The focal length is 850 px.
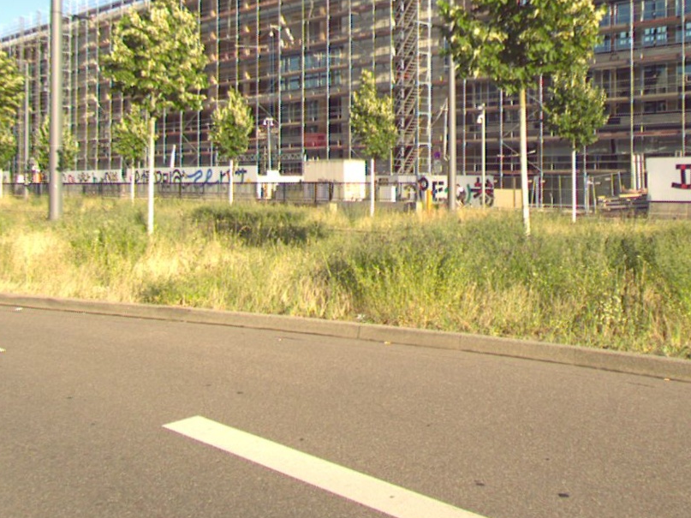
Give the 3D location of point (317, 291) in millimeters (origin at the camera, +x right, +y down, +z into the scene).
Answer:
(-274, 320, 9064)

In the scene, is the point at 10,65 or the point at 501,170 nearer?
the point at 10,65

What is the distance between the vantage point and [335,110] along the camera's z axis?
246 feet

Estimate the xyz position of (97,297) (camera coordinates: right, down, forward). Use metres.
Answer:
(-2.77, 0.40, 9.96)

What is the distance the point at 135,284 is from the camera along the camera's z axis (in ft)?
33.5

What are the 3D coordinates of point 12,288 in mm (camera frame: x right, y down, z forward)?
(-3951, 324, 10606)

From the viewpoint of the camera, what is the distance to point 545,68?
10484 mm

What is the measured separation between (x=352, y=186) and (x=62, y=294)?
48.9 meters

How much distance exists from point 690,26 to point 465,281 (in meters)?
41.6

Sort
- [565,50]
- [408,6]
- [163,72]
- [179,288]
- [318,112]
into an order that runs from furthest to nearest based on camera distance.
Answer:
[318,112], [408,6], [163,72], [565,50], [179,288]

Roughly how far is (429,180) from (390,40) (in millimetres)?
13621

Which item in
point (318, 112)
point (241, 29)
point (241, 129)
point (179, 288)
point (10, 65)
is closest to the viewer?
point (179, 288)

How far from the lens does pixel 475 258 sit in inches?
348

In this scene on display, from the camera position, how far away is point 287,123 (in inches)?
2809

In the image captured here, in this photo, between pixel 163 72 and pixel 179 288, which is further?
pixel 163 72

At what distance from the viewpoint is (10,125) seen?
25276mm

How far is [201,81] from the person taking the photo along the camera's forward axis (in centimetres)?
1832

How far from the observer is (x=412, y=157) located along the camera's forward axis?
219ft

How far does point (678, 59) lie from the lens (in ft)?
143

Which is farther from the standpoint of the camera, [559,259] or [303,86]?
[303,86]

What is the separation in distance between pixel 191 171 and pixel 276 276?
6158 cm

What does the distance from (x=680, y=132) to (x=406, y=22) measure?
84.4 ft

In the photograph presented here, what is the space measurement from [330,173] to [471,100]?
35.3ft
